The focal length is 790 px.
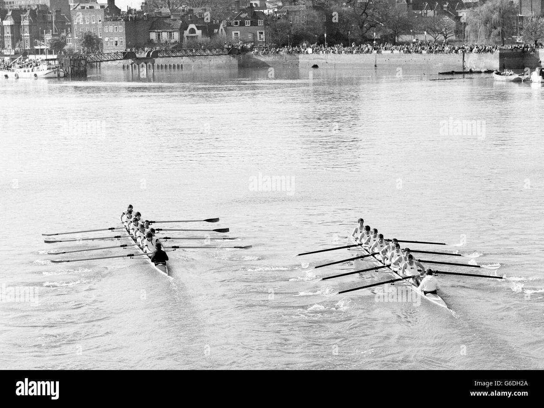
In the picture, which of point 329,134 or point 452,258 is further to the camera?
point 329,134

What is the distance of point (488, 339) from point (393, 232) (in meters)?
8.27

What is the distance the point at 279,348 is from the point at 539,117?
131 ft

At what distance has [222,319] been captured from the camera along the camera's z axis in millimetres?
17968

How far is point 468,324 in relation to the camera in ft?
56.5

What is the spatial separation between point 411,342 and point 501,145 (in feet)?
86.5

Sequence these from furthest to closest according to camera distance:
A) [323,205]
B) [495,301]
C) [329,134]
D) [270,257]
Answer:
[329,134] → [323,205] → [270,257] → [495,301]

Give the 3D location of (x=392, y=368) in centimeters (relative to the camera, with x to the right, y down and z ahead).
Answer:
(236, 322, 1551)

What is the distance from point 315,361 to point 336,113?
42.8 meters

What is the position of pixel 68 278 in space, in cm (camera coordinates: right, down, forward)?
(-533, 194, 2081)

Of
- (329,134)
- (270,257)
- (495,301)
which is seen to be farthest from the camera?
(329,134)

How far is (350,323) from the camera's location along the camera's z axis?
17500 mm

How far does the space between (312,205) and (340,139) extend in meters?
16.6

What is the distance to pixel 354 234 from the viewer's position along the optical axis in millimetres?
22766

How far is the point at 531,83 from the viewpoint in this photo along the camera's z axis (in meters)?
76.6

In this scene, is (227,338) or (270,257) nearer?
(227,338)

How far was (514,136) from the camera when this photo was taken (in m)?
43.7

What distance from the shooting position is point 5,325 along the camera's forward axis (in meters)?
17.8

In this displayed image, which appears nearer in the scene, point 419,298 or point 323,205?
point 419,298

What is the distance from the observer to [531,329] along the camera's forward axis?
16955 millimetres

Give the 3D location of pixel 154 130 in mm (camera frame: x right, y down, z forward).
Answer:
(-7541, -4686, 50904)

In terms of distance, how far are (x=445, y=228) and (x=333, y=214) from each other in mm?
3969

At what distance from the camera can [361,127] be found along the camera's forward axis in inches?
1954
